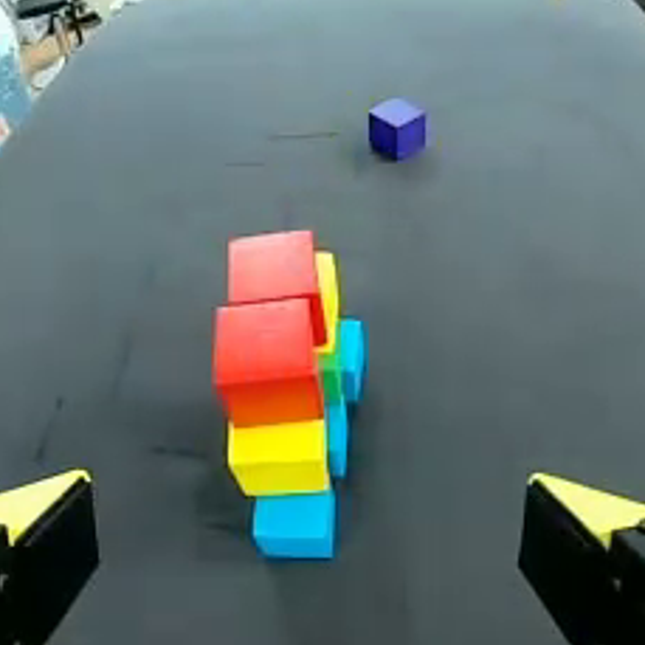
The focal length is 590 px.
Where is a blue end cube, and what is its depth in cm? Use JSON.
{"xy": [294, 528], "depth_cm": 22.3}
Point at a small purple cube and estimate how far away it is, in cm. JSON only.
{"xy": [395, 125], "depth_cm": 40.6}
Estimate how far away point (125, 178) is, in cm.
45.2
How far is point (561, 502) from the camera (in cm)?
8.8
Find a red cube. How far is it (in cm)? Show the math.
Pixel: (263, 373)
Opposite edges: (257, 305), (272, 422)
Span in the image = sqrt((272 - 257)**2 + (422 - 305)**2) = 118 px
Physical span ~ 3.8 cm
Depth = focal length * physical span / span in the image = 590 * 3.8 / 118 = 19.0 cm
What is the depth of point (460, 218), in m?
0.380
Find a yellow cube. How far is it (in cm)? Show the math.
Pixel: (283, 457)
Opposite edges: (229, 463), (324, 454)
Span in the image = sqrt((324 - 229)**2 + (463 - 454)**2) = 95 px
Physical span ~ 3.1 cm
Depth = focal length * physical span / span in the image = 590 * 3.1 / 95 = 19.3 cm
